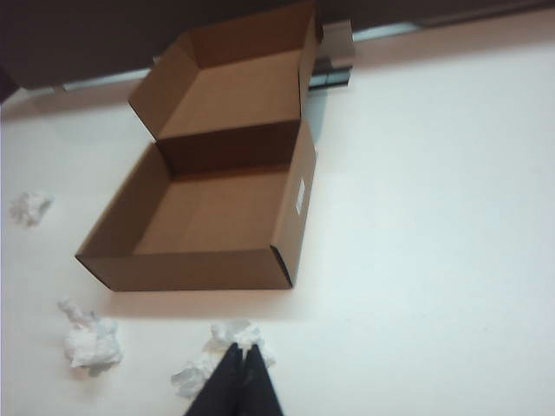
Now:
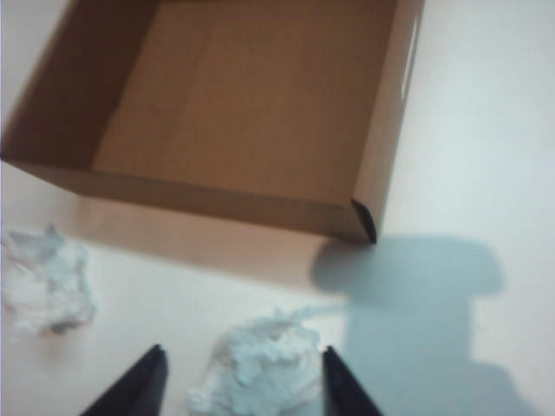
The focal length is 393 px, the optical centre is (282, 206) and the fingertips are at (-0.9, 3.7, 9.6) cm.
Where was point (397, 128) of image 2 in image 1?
[302, 230]
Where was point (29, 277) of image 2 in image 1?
[85, 331]
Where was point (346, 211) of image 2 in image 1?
[268, 253]
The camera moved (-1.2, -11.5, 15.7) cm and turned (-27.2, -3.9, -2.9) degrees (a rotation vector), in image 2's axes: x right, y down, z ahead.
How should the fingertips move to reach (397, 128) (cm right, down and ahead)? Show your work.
Match in image 1: (302, 230)
Lens distortion: small
Without the rotation = (302, 230) rotated by (27.2, 3.9, 2.9) degrees = (336, 35)
Parallax in y = 35 - 128 = -93 px
Pixels from centre = 35 - 206 = -171 px
Depth = (focal length * move down - pixels from centre * move ahead) / parallax = (393 * (-11.5) - (-171) * 15.7) / (-93) = (-4519.5 - (-2684.7)) / (-93) = -1834.8 / (-93) = 19.7 cm
Right of the camera = (x - centre x) * depth / focal length = (397 - 282) * 19.7 / 393 = 5.8 cm
Down from the camera = (y - centre y) * depth / focal length = (128 - 206) * 19.7 / 393 = -3.9 cm
Offset = (right, down, depth) - fingertips = (5.8, -3.9, 19.7) - (-0.9, 3.7, 9.6) = (6.7, -7.6, 10.1) cm
Is that point where the fingertips would close? no
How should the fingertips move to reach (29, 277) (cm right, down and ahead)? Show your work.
Match in image 1: (85, 331)
Lens distortion: small
Without the rotation = (85, 331) rotated by (27.2, 3.9, 2.9) degrees = (122, 130)
Parallax in y = 130 - 277 = -147 px
Pixels from centre = 130 - 206 = -76 px
Depth = (focal length * move down - pixels from centre * move ahead) / parallax = (393 * (-11.5) - (-76) * 15.7) / (-147) = (-4519.5 - (-1193.2)) / (-147) = -3326.3 / (-147) = 22.6 cm
Right of the camera = (x - centre x) * depth / focal length = (29 - 282) * 22.6 / 393 = -14.5 cm
Down from the camera = (y - centre y) * depth / focal length = (277 - 206) * 22.6 / 393 = 4.1 cm
Offset = (right, down, depth) - fingertips = (-14.5, 4.1, 22.6) - (-0.9, 3.7, 9.6) = (-13.6, 0.4, 13.0) cm
Is that point where the fingertips would close? no
